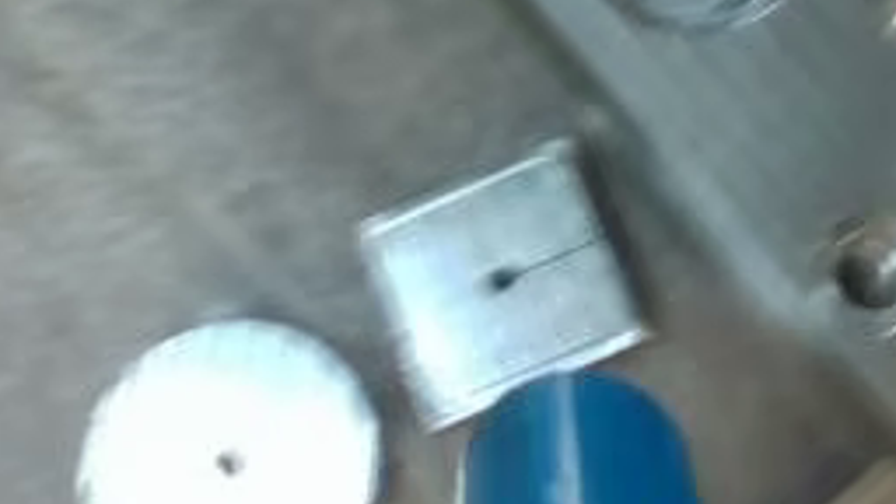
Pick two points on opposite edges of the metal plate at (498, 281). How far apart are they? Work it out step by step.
Physical size ~ 4.1 cm
Opposite edges: (392, 330), (606, 242)
Size in pixels = sqrt((606 - 392)**2 + (330 - 242)**2) = 231 px
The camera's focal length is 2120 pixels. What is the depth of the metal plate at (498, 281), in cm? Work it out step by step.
Depth = focal length * physical size / size in pixels = 2120 * 4.1 / 231 = 37.6 cm
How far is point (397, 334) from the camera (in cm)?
40.1
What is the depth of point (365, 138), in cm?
40.9
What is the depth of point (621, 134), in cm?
35.3
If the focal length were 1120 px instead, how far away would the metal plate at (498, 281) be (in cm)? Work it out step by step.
Depth = focal length * physical size / size in pixels = 1120 * 4.1 / 231 = 19.9 cm
